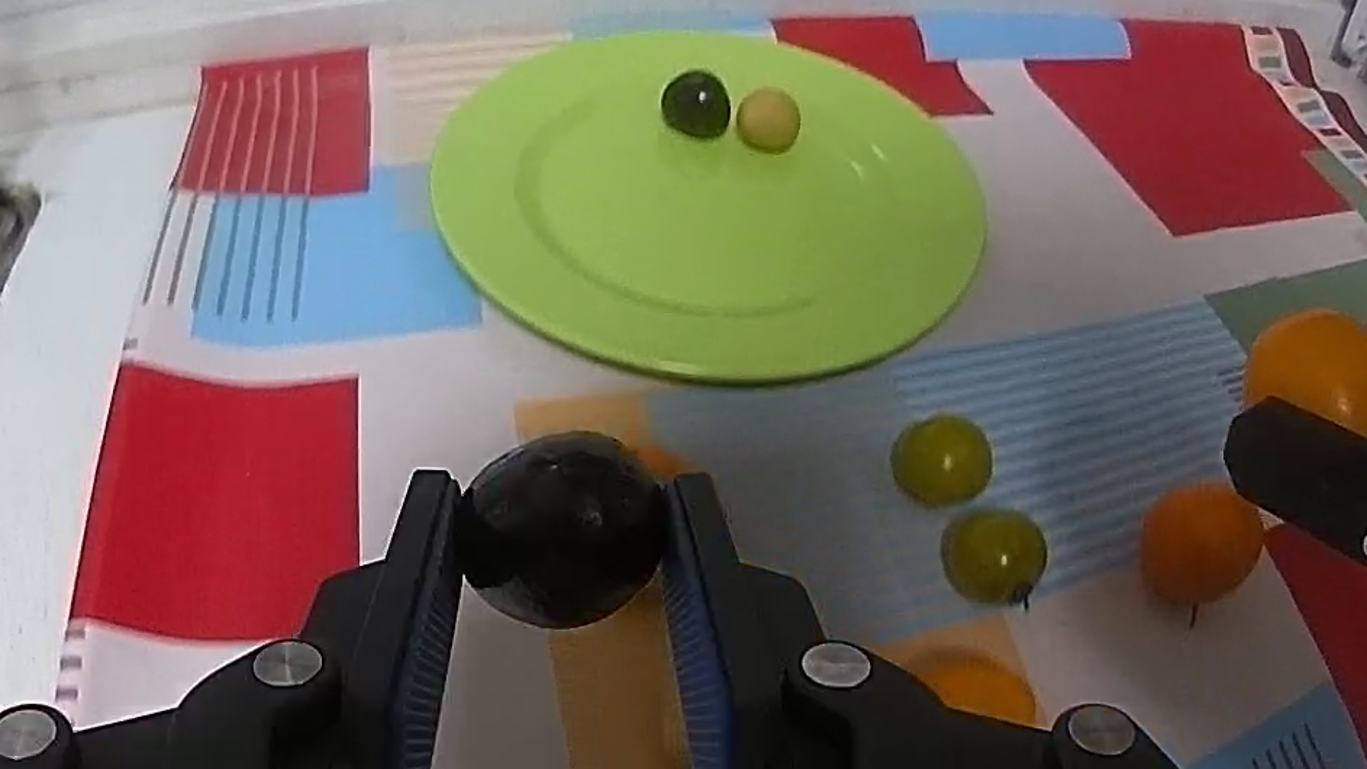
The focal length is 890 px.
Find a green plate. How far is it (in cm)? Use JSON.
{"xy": [645, 247], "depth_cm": 33.2}
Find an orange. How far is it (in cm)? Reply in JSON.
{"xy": [1202, 534], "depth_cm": 19.6}
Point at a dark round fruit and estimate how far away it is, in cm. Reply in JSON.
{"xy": [566, 521], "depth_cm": 10.4}
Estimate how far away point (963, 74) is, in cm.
43.7
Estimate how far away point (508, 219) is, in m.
0.33
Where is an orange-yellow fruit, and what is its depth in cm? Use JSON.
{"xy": [976, 685], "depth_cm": 17.9}
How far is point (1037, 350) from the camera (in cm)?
29.4
